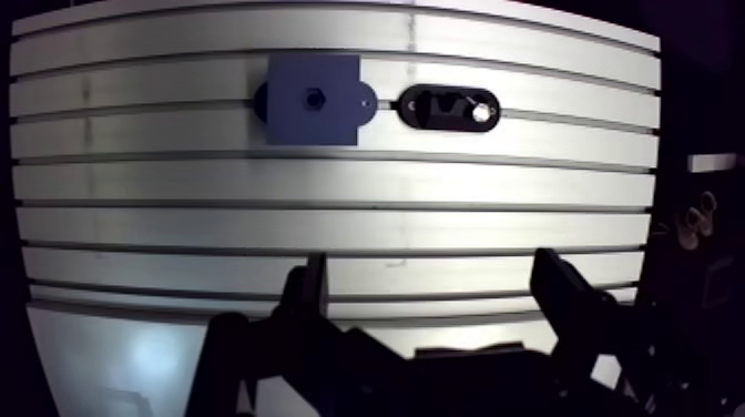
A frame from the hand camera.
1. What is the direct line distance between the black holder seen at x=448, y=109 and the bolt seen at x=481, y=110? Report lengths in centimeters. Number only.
3.1
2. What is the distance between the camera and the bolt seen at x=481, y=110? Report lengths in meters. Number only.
0.360
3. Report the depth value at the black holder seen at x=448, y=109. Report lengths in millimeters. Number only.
375
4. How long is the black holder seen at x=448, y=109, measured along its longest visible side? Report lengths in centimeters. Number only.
11.0
